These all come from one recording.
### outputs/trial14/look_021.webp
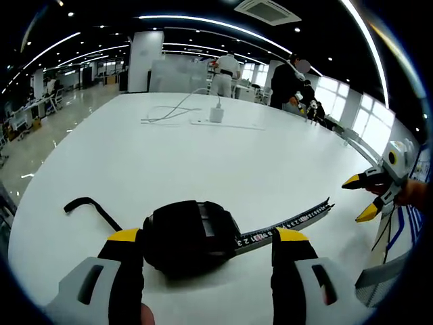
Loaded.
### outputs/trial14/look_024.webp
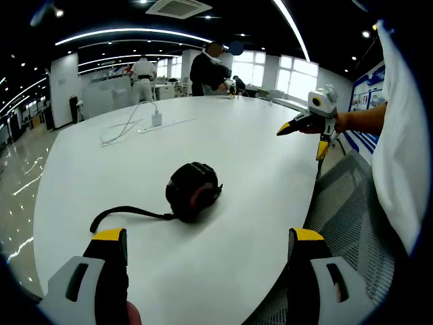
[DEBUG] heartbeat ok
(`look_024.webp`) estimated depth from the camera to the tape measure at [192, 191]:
19.4 centimeters
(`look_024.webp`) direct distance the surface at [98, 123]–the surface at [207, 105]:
76.2 centimeters
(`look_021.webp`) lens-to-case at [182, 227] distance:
8.9 centimeters
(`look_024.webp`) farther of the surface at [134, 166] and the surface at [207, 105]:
the surface at [207, 105]
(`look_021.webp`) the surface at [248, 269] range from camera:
13.6 centimeters
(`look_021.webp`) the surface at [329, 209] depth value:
22.1 centimeters
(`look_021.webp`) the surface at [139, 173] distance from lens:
23.4 centimeters
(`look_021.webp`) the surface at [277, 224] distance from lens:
18.7 centimeters
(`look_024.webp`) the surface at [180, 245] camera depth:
18.7 centimeters
